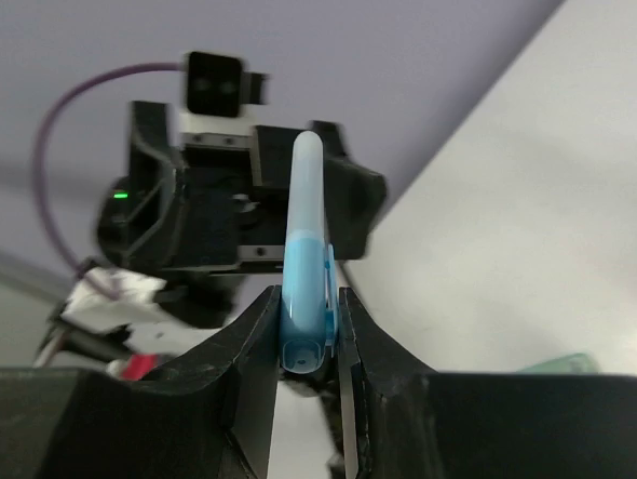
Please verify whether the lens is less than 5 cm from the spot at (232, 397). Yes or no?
No.
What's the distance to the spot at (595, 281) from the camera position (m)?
0.388 m.
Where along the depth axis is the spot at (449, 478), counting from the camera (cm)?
Around 3.0 cm.
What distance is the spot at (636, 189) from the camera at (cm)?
Its depth is about 40.1 cm.
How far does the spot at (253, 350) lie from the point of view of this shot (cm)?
Maybe 9.3 cm.
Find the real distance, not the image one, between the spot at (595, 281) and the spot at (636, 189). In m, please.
My estimate is 0.101 m.
